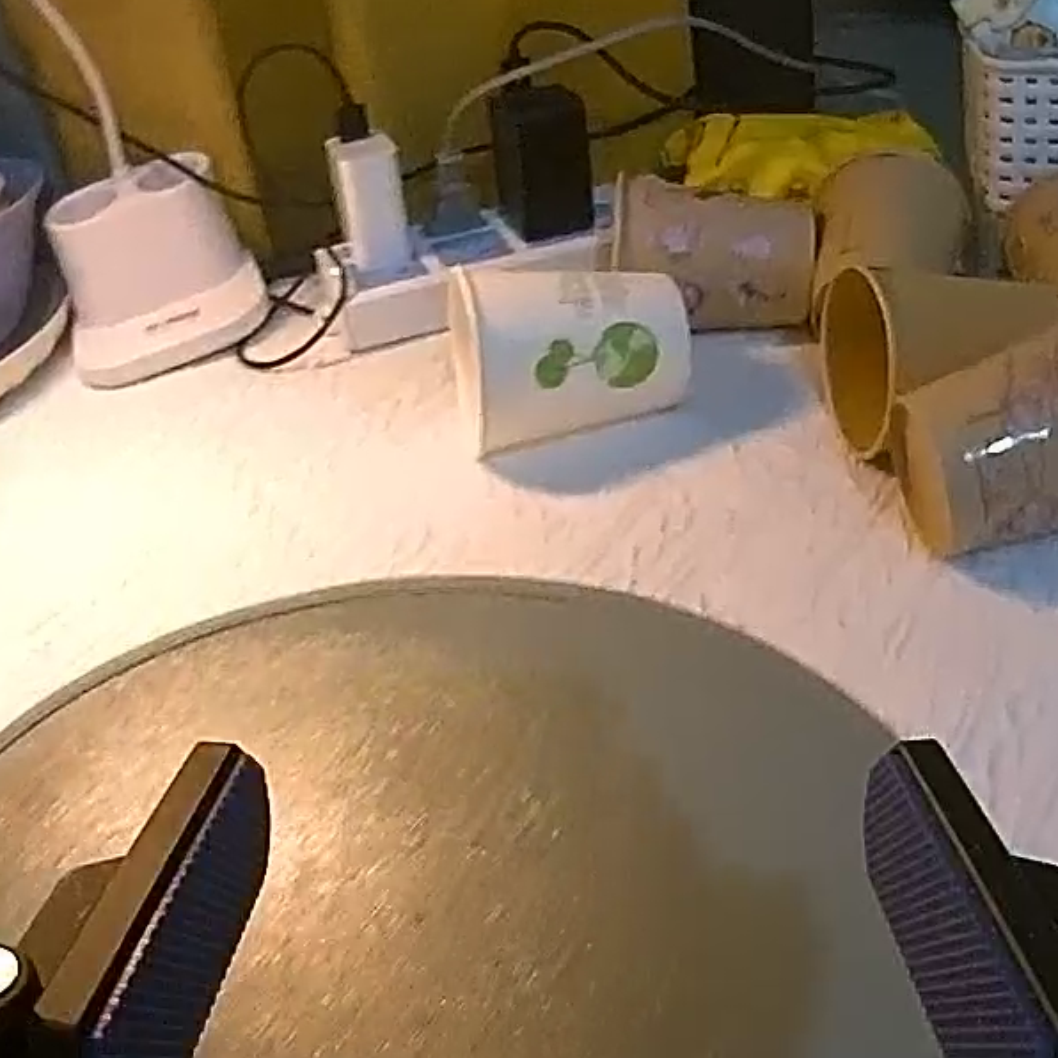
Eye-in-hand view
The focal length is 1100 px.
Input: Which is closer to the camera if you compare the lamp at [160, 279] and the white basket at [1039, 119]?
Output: The white basket.
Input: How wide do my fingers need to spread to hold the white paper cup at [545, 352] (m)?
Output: 0.057 meters.
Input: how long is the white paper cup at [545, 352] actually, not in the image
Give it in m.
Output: 0.088 meters.
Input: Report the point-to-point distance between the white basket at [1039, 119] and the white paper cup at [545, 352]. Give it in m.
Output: 0.242 meters.
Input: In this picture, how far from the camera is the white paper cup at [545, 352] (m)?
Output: 0.386 meters.
